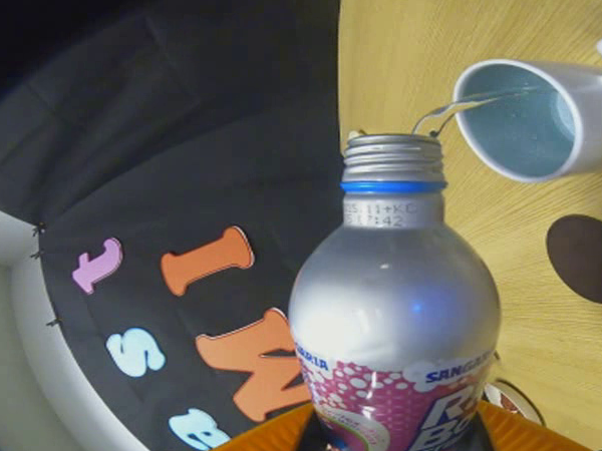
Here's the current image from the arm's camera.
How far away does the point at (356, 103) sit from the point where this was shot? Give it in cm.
About 55.0 centimeters.
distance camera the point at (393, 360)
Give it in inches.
2.8 inches or so.
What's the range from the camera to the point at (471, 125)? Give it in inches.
About 5.9 inches.
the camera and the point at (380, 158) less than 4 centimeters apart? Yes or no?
no
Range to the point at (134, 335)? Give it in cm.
About 81.9 centimeters.
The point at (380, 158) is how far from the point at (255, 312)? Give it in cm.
Around 80.8 centimeters.
